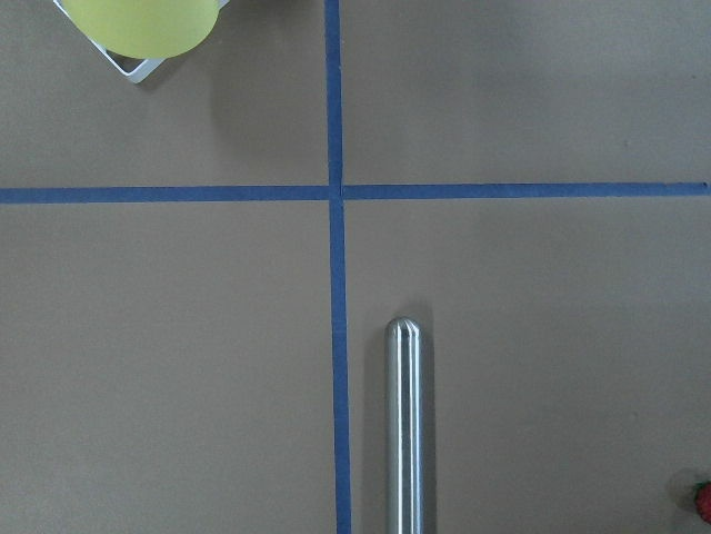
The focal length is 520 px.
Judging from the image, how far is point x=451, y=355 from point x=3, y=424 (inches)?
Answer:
Around 12 inches
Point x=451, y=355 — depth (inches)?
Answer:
Around 14 inches
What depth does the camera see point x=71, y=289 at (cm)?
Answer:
Around 33 centimetres
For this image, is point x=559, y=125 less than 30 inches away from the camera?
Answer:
Yep
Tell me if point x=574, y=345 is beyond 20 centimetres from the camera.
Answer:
Yep
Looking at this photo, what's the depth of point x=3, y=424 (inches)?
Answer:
Around 13 inches
